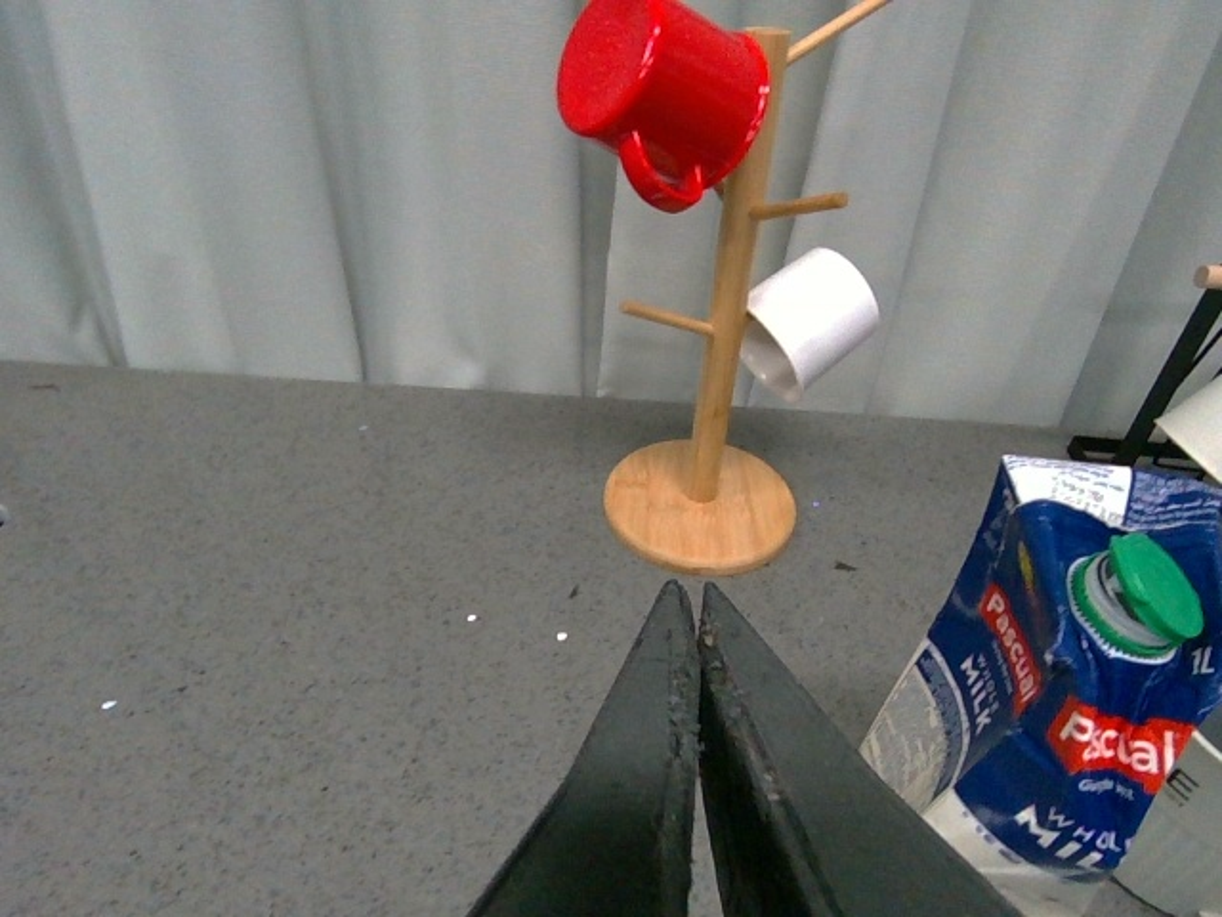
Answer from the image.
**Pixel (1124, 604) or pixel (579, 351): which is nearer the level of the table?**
pixel (579, 351)

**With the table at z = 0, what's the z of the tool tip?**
roughly 0.258 meters

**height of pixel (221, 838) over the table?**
roughly 0.000 meters

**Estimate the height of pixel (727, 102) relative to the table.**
roughly 0.267 meters

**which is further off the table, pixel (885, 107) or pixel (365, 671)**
pixel (885, 107)

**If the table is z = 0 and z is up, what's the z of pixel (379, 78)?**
roughly 0.231 meters

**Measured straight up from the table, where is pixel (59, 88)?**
roughly 0.213 meters

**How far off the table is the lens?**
roughly 0.333 meters

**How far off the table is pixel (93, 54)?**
roughly 0.236 meters

